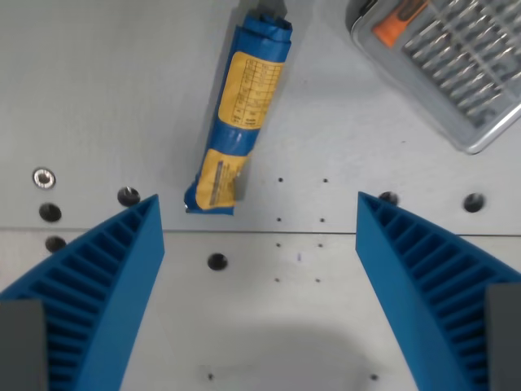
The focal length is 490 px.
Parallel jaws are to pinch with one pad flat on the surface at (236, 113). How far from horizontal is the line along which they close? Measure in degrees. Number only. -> 76
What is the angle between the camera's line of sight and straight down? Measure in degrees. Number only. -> 26
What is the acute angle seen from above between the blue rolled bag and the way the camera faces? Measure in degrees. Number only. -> 19
